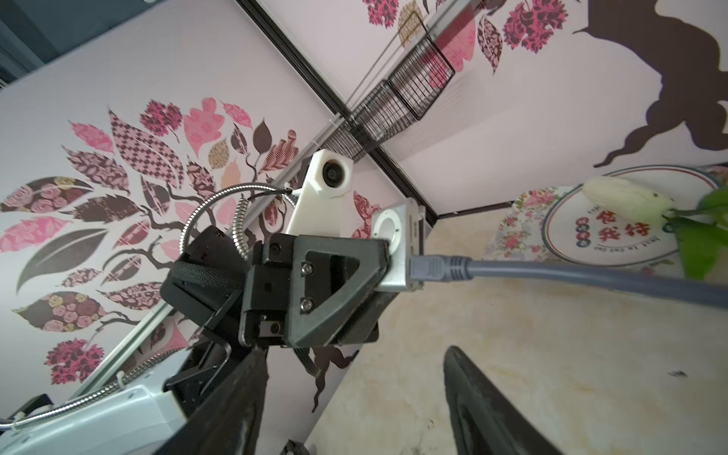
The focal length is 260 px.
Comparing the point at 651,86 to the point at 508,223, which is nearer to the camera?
the point at 651,86

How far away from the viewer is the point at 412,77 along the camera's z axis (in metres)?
0.56

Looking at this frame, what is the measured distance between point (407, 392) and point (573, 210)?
1.458 feet

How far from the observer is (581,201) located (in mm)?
466

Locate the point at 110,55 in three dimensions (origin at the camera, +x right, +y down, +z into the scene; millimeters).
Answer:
(-594, -370, 618)

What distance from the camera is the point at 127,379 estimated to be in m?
0.27

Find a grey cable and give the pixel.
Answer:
(552,275)

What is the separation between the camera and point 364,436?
0.49 m

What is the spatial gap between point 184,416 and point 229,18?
89.6 cm

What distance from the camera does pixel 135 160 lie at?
1.989 feet

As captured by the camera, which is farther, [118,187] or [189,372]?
[118,187]

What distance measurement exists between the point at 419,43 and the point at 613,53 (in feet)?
0.99

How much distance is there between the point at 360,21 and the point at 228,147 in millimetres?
443

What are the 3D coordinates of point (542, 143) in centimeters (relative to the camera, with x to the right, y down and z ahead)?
(38.9, -14.6, 52.6)

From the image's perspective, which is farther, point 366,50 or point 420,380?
point 366,50

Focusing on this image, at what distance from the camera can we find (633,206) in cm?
36.2

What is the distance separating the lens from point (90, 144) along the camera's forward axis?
0.58m

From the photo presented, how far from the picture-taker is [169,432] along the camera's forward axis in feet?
0.75
